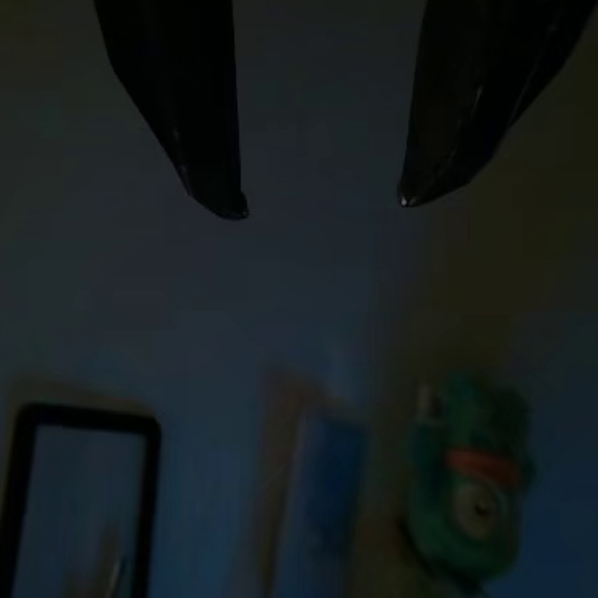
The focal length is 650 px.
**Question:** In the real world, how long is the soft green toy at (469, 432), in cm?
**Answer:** I'd put the soft green toy at (469, 432) at 10 centimeters.

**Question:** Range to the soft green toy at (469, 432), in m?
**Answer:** Somewhere near 0.30 meters.

